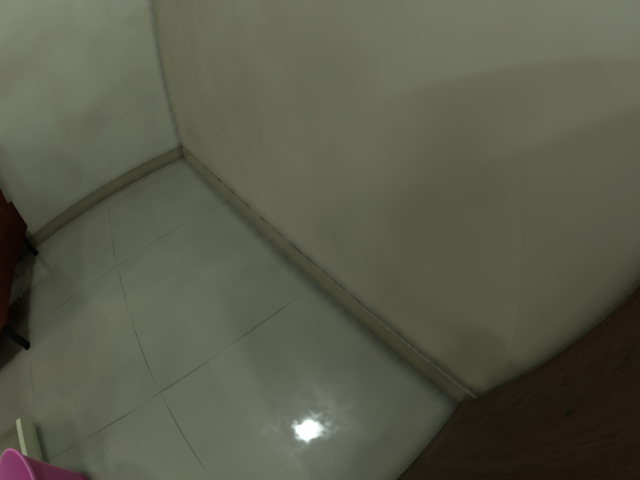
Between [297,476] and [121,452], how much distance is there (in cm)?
49.5

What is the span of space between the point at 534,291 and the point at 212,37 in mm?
929

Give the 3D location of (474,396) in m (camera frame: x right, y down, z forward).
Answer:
(0.358, 0.363, 0.442)

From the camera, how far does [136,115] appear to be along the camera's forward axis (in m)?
1.119

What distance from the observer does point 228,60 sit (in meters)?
0.537

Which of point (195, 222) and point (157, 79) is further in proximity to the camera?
point (157, 79)

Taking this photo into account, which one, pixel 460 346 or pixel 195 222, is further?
pixel 195 222

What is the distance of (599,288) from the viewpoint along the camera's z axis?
17.1cm

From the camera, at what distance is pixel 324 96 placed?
0.384m

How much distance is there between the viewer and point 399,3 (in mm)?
202

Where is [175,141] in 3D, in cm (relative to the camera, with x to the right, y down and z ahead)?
(-93.8, -63.9, 140.0)

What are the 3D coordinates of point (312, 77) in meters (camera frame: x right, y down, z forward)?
(-0.013, -0.277, 0.378)

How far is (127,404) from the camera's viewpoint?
1.576 feet

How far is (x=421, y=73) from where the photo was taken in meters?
0.245

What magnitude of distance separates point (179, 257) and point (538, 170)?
3.403 ft

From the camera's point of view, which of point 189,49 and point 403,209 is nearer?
point 403,209

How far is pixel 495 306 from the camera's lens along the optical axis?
32.3cm

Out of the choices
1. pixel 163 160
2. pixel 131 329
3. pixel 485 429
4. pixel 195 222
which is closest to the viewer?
pixel 485 429

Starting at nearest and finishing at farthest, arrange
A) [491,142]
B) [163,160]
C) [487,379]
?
1. [491,142]
2. [487,379]
3. [163,160]

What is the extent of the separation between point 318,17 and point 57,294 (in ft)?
4.601

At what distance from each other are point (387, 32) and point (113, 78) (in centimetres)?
152.6

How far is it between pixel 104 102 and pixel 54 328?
118.6 centimetres

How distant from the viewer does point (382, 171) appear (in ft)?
1.251
